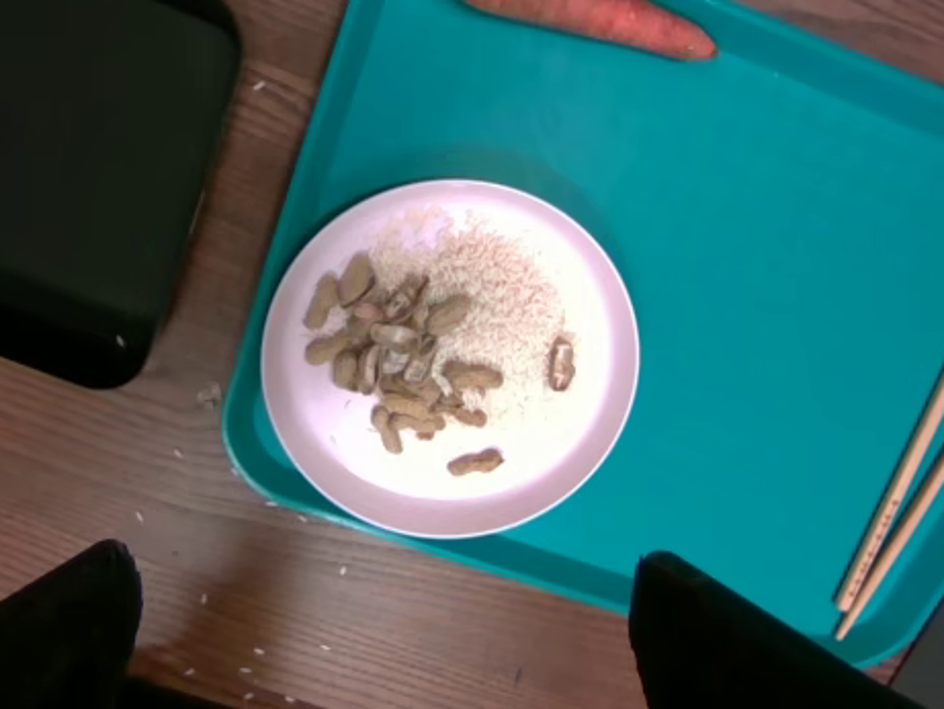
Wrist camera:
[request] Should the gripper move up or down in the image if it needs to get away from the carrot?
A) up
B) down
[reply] B
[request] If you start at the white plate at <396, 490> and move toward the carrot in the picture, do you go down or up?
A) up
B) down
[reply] A
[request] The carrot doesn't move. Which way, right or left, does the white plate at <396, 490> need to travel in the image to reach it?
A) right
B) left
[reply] A
